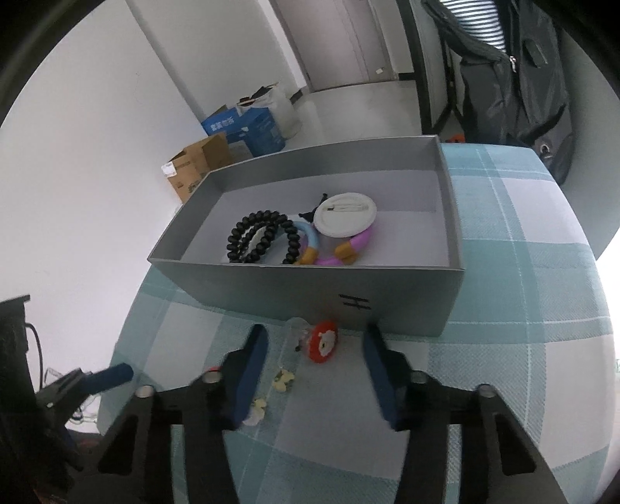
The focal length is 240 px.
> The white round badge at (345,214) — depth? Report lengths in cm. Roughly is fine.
I'd estimate 15 cm.
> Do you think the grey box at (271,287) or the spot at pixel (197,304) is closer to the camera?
It's the grey box at (271,287).
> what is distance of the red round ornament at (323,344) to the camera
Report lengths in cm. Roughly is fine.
Its depth is about 12 cm.
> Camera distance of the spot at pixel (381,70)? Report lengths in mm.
It's roughly 1566 mm from the lens.
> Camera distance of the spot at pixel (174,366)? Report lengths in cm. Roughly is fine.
15 cm.
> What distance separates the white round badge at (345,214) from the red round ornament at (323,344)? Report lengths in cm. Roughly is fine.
8 cm or so.
